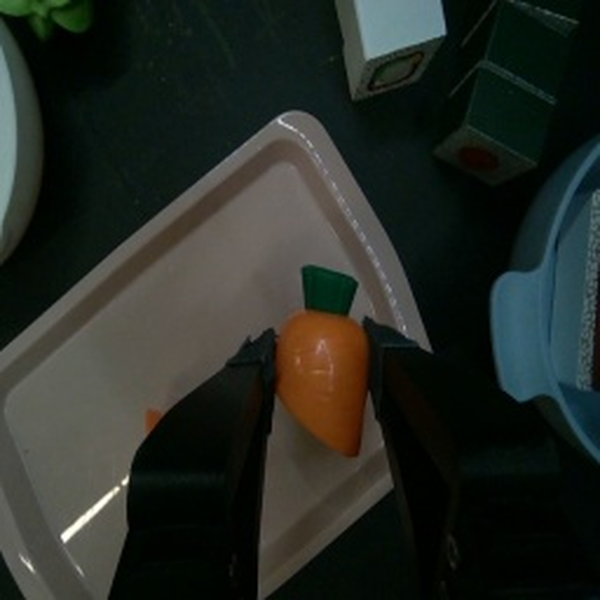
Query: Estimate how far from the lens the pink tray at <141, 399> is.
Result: 7.3 inches.
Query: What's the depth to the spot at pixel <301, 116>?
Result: 7.1 inches.
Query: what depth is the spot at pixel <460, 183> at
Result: 7.5 inches.
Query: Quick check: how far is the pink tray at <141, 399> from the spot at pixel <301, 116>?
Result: 5.2 inches.
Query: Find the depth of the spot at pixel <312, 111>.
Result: 7.4 inches.
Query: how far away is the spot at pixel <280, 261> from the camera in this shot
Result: 7.4 inches.
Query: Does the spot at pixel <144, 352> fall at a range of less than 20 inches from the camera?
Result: Yep.
